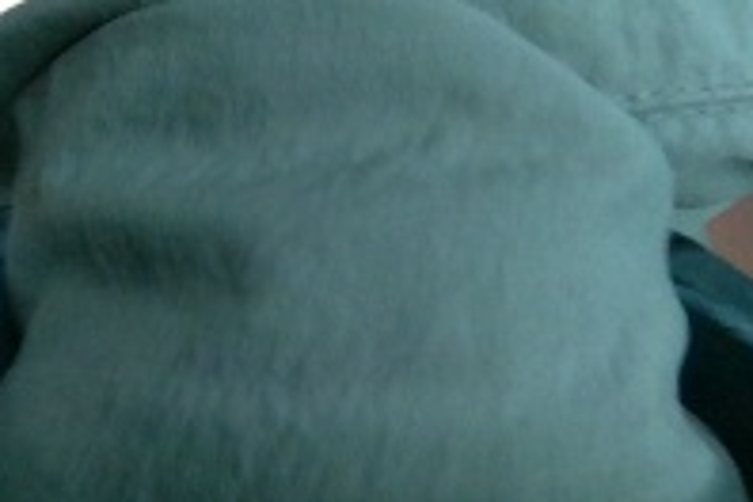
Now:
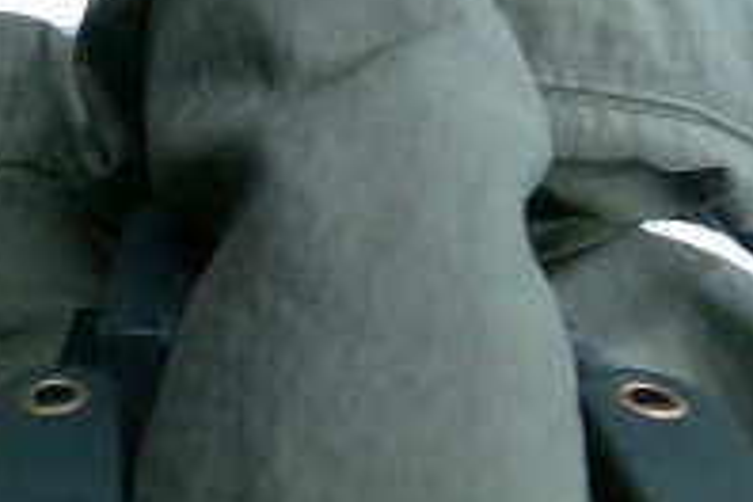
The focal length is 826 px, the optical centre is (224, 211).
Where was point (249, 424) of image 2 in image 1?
moved
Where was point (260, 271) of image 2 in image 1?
moved
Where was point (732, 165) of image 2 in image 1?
moved
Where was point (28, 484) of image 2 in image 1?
on the gripper
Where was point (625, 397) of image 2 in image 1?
on the gripper
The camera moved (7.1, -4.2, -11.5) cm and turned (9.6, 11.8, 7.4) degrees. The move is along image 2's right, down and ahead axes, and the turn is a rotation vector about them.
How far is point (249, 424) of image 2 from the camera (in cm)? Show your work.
Match in image 1: it moved, so can't triangulate
Estimated depth ≈ 6.4 cm
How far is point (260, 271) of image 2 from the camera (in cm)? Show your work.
Match in image 1: it moved, so can't triangulate
Estimated depth ≈ 7.0 cm
